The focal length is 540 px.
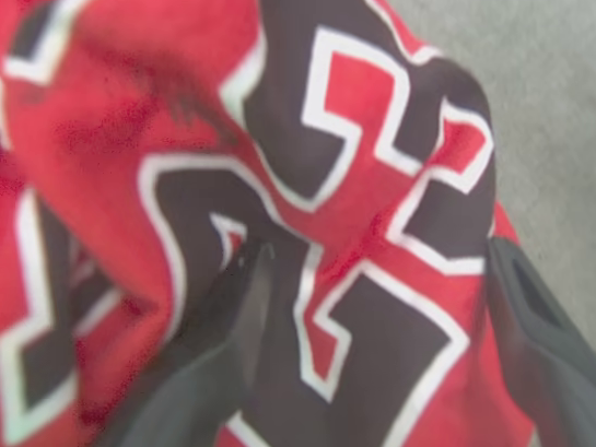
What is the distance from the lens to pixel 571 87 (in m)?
0.223

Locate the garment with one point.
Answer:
(160,112)

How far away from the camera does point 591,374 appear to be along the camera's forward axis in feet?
0.211

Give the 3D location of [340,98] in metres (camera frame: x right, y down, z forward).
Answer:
(0.008, -0.023, 0.097)

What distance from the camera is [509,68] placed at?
213 millimetres

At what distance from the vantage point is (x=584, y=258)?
186mm

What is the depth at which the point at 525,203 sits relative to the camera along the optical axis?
186 mm

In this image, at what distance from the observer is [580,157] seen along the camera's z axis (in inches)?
8.13

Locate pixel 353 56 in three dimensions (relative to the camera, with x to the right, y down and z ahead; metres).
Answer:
(0.010, -0.031, 0.097)

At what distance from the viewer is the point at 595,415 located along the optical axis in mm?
59

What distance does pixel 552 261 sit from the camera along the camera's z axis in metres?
0.180
